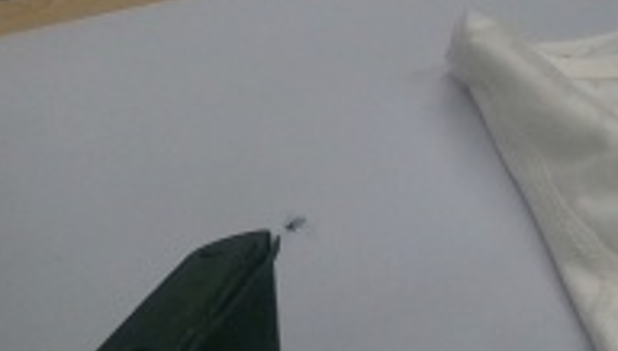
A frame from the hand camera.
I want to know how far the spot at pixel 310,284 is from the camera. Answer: 20.5 cm.
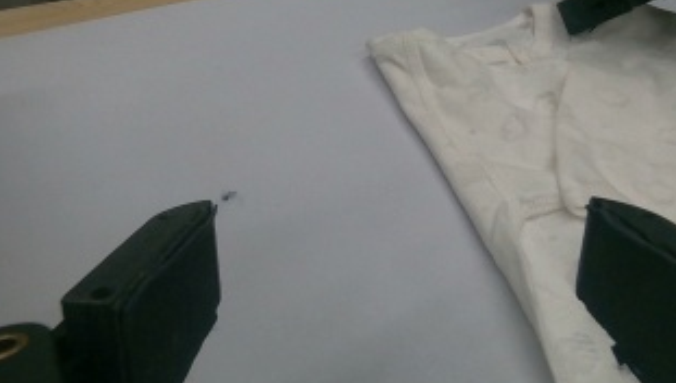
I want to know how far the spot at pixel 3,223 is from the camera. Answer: 19.3 cm.
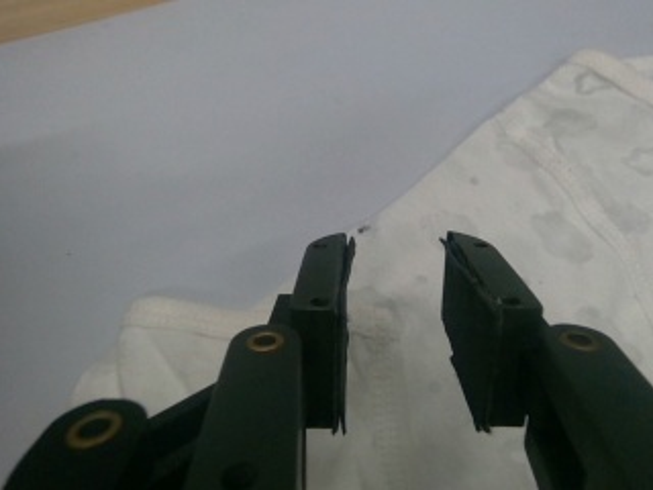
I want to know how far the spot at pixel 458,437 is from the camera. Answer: 11.4 cm.
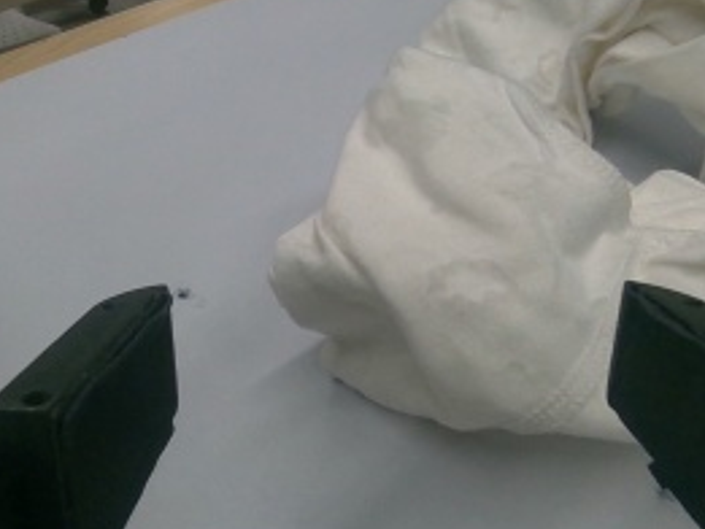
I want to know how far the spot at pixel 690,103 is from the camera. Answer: 21.1 cm.
